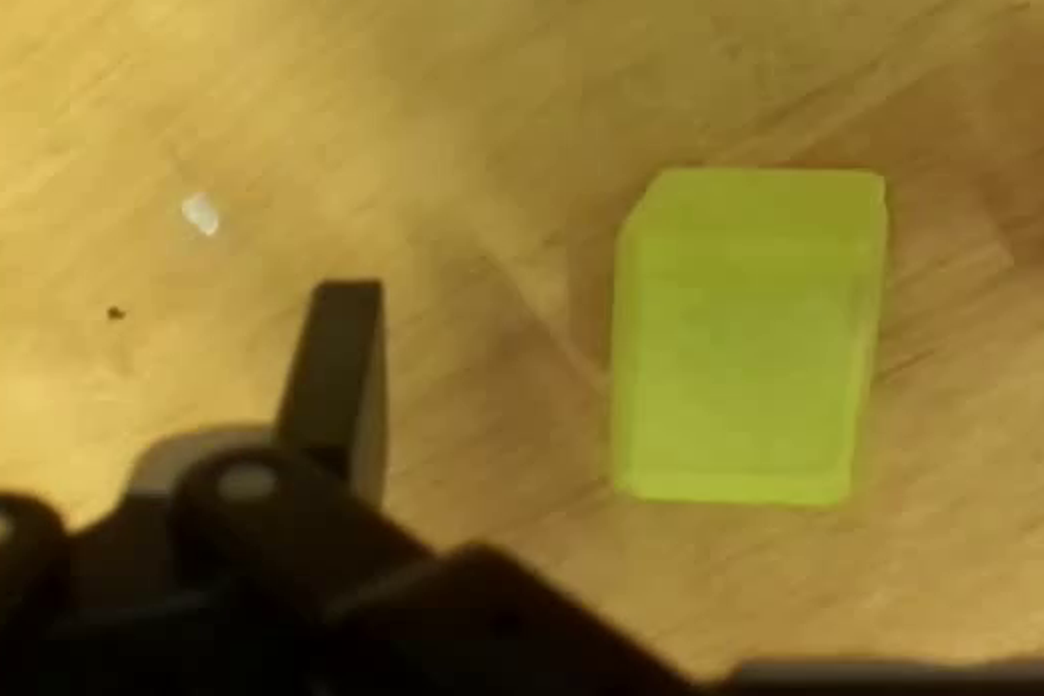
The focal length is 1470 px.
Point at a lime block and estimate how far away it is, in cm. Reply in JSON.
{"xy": [749, 345], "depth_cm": 16.3}
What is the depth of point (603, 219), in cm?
19.2
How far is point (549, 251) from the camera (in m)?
0.194
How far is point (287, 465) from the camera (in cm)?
11.6
